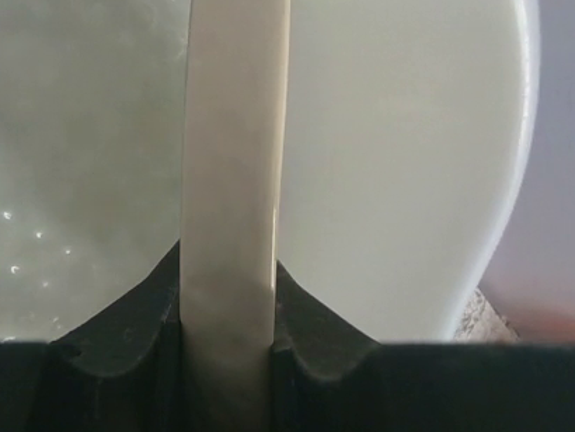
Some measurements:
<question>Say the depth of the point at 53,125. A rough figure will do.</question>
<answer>The depth is 23 centimetres.</answer>
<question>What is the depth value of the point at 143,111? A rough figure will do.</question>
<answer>It's about 26 centimetres away.</answer>
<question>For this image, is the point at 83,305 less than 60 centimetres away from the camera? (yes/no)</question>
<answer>yes</answer>
